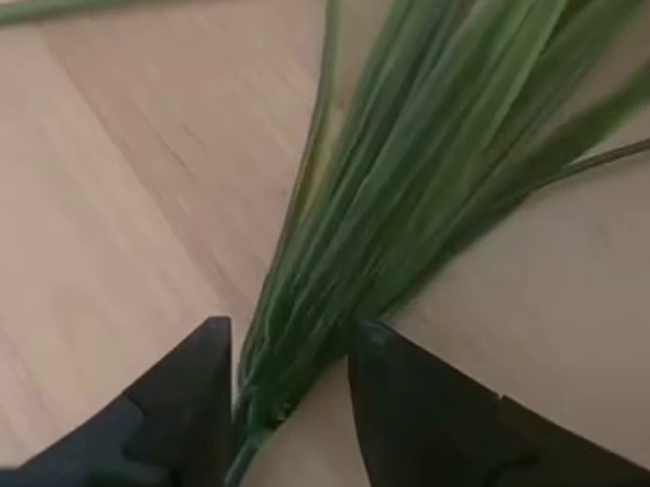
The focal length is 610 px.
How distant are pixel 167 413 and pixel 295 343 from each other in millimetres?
56

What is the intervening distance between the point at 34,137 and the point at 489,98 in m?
0.111

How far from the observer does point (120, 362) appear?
137 mm

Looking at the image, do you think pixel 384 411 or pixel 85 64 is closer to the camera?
pixel 384 411

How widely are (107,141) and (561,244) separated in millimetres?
106

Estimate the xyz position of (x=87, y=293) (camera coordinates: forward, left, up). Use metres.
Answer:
(0.141, 0.057, -0.012)

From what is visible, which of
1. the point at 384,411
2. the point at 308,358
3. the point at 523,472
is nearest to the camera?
the point at 523,472

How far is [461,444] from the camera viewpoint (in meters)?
0.068

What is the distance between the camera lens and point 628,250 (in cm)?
13.0

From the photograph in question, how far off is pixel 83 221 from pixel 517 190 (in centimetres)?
10.0

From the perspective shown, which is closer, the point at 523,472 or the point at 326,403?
the point at 523,472

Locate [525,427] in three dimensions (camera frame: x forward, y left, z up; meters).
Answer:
(0.072, -0.022, -0.021)

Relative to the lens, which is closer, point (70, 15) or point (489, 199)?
point (489, 199)

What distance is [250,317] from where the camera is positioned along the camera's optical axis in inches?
5.32

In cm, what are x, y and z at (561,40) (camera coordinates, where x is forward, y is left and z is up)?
(13.2, -4.7, 4.1)

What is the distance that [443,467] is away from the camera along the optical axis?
72 millimetres

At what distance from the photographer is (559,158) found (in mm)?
132

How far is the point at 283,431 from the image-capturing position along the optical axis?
0.126m

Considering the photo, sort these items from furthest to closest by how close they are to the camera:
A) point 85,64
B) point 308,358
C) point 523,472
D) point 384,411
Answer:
point 85,64, point 308,358, point 384,411, point 523,472

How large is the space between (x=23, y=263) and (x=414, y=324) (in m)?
0.096

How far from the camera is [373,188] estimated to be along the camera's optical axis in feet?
0.412

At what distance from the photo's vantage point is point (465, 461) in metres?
0.067
